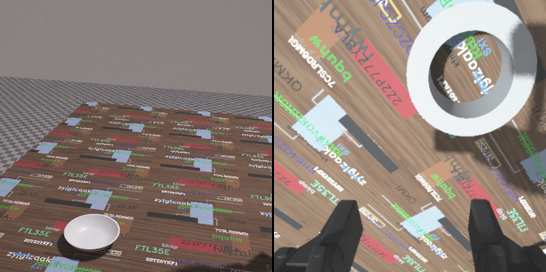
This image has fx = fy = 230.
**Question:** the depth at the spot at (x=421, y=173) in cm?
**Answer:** 31.9 centimeters

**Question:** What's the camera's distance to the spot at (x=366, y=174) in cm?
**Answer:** 33.0 centimeters

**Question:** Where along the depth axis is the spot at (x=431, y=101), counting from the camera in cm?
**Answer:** 22.1 centimeters

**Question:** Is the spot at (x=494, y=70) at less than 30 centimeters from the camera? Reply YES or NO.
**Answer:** YES

